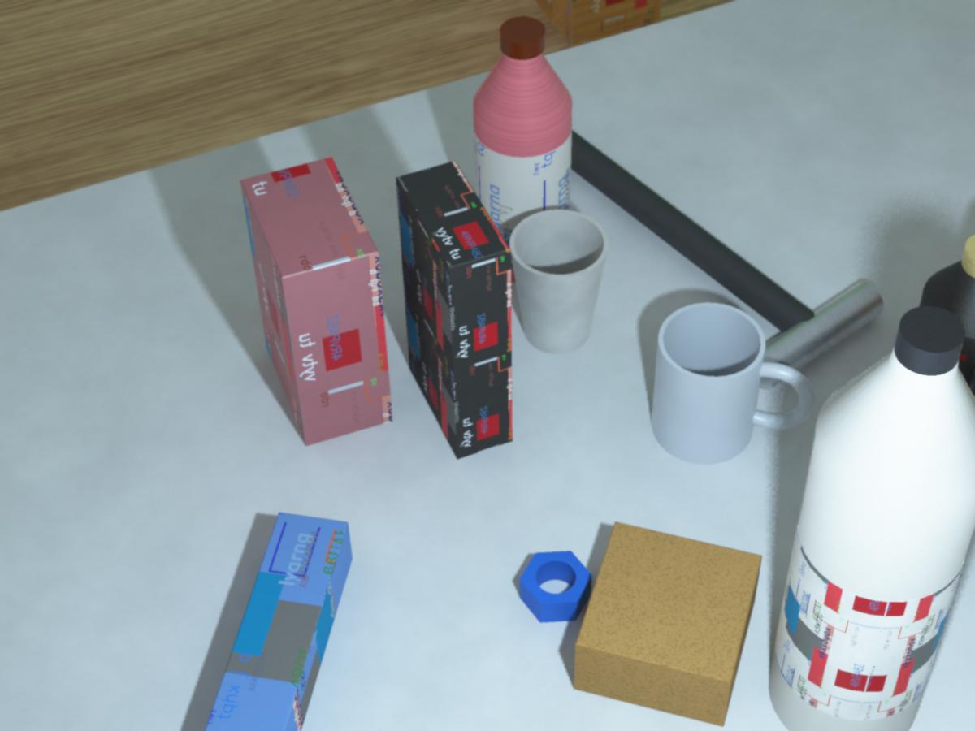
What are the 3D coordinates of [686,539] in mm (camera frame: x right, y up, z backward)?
(120, -105, -1061)

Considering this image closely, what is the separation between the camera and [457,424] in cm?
114.3

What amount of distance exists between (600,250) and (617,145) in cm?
21.0

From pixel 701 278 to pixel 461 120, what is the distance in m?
0.253

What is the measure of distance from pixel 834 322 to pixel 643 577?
274mm

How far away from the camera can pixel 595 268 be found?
3.841ft

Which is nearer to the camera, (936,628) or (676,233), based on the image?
(936,628)

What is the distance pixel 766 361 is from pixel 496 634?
10.74 inches

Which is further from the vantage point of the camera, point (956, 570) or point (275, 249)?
point (275, 249)

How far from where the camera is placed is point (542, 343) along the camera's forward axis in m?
1.227

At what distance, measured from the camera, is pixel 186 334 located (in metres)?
1.252

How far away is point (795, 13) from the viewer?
1.494 meters

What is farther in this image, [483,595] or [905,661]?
[483,595]

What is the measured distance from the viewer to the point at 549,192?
1224 mm

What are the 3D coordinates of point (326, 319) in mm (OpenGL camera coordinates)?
(-101, 29, -1101)

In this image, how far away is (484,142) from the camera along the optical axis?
47.23 inches

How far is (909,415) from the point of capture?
0.829 m
